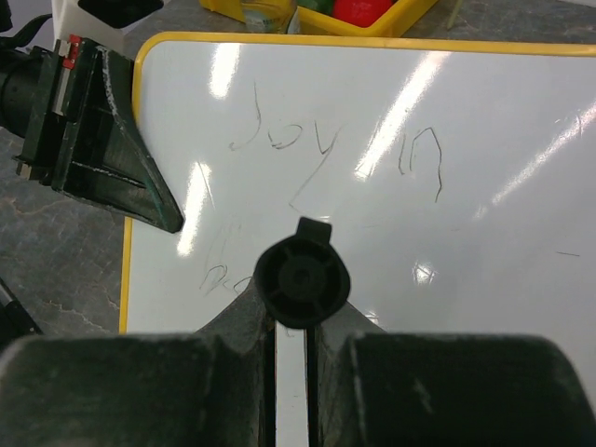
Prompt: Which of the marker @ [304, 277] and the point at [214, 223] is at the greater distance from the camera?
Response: the point at [214, 223]

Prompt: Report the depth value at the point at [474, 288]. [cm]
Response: 19.5 cm

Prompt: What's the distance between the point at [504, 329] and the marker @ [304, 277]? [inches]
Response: 6.6 in

